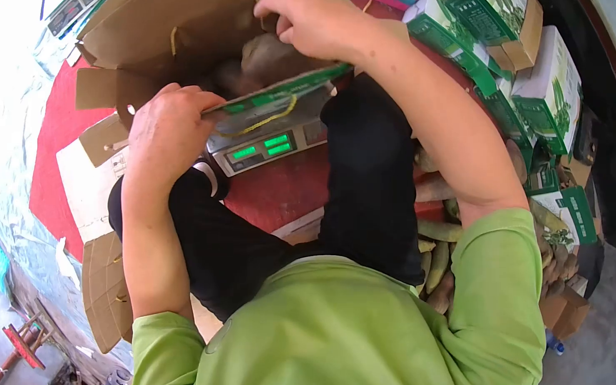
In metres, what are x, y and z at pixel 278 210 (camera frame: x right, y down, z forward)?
(-0.083, 0.052, 0.721)

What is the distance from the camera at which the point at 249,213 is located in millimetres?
708

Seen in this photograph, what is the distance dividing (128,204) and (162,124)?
7.8cm

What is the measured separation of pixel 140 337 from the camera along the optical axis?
8.16 inches

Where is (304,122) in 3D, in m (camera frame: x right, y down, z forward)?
(-0.008, -0.164, 0.584)

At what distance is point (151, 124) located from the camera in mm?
191

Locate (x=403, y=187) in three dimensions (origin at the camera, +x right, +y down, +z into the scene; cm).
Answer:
(13.7, -0.8, 35.1)

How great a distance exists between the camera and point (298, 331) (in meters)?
0.223

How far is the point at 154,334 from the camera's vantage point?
0.692 feet

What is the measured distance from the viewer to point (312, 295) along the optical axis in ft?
0.888

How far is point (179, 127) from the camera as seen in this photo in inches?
7.72

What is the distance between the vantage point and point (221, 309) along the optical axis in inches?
14.70

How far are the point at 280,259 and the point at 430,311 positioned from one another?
280 millimetres

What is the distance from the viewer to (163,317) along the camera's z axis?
237 millimetres

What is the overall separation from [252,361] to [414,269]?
1.004 ft
